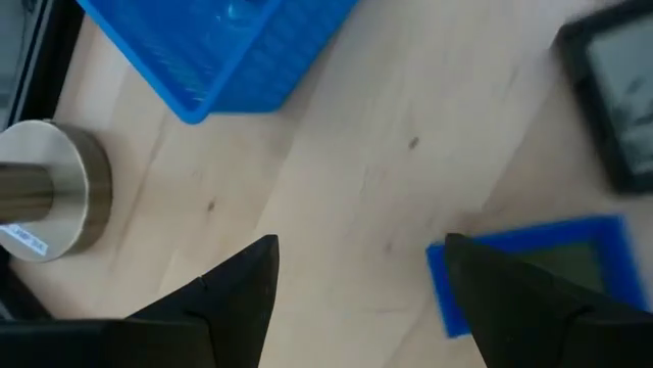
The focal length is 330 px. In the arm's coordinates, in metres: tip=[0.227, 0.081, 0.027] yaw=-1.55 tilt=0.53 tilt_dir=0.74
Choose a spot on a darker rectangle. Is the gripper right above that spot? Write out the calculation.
Darker rectangle: at (612, 92)
Going straight down, the gripper lands at: (392, 230)
Gap right in the image: about 0.083 m
Gap up in the image: about 0.052 m
Image right, in the arm's axes = (cos(yaw), sin(yaw)) = (cos(-1.55), sin(-1.55)) = (0.021, -1.000)
Image up, in the arm's axes = (-sin(yaw), cos(yaw)) = (1.000, 0.021)
Move = gap right * image right + gap up * image up = 0.083 * (0.021, -1.000) + 0.052 * (1.000, 0.021) = (0.054, -0.082) m
Goal = tip + move = (0.227, 0.081) + (0.054, -0.082) = (0.281, -0.001) m
Distance to move = sqrt(0.054^2 + (-0.082)^2) = 0.098 m
Lined up (within 0.02 m)? 0.098 >= 0.02, so no
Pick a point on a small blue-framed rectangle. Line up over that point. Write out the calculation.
Small blue-framed rectangle: at (573, 264)
Going straight down, the gripper lands at: (392, 230)
Gap right in the image: about 0.071 m
Gap up in the image: about -0.009 m
Image right, in the arm's axes = (cos(yaw), sin(yaw)) = (cos(-1.55), sin(-1.55)) = (0.021, -1.000)
Image up, in the arm's axes = (-sin(yaw), cos(yaw)) = (1.000, 0.021)
Move = gap right * image right + gap up * image up = 0.071 * (0.021, -1.000) + (-0.009) * (1.000, 0.021) = (-0.008, -0.071) m
Goal = tip + move = (0.227, 0.081) + (-0.008, -0.071) = (0.219, 0.010) m
Distance to move = sqrt((-0.008)^2 + (-0.071)^2) = 0.071 m
Lined up before the move (within 0.02 m)? 0.071 >= 0.02, so no
